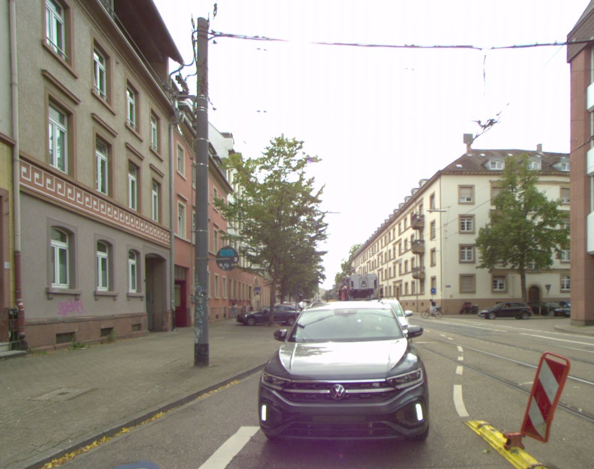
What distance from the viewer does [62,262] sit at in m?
11.5

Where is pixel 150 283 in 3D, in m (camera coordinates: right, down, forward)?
(-7.21, 2.57, 18.74)

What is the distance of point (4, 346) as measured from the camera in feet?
28.2

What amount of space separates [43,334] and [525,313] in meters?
30.4

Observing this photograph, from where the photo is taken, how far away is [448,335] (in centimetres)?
1538

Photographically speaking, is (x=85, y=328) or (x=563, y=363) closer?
(x=563, y=363)

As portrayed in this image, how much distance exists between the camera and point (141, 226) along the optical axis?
1629 cm

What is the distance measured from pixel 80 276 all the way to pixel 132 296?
10.5ft

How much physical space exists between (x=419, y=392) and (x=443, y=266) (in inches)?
1467

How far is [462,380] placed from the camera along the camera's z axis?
6.67 metres

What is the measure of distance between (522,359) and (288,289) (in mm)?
27382

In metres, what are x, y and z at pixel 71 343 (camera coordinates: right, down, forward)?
(-6.63, 3.26, 10.98)

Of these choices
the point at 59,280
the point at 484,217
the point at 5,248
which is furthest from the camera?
the point at 484,217

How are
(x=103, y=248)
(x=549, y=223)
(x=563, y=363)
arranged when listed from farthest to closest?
(x=549, y=223) > (x=103, y=248) > (x=563, y=363)

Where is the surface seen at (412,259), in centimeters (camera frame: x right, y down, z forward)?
(1622, 354, 4981)

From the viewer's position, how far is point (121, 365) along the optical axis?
8904mm

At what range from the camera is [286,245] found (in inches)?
982

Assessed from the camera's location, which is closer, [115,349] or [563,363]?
[563,363]

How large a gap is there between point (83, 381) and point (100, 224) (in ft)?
23.3

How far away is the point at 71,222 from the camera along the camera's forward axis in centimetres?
1174

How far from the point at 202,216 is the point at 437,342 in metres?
9.62

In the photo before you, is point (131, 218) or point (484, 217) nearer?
point (131, 218)

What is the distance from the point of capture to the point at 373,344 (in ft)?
15.4
